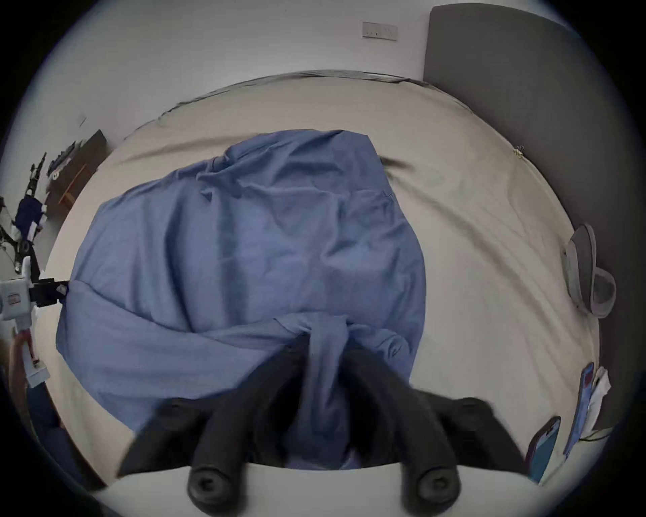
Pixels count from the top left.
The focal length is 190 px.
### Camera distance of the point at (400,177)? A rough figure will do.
8 inches

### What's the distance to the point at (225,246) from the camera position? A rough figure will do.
6 inches

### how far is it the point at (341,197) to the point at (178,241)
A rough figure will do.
7 inches

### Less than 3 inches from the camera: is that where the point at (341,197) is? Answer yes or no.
no

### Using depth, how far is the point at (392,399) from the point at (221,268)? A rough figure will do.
6 inches

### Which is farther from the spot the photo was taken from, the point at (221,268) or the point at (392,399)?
the point at (221,268)

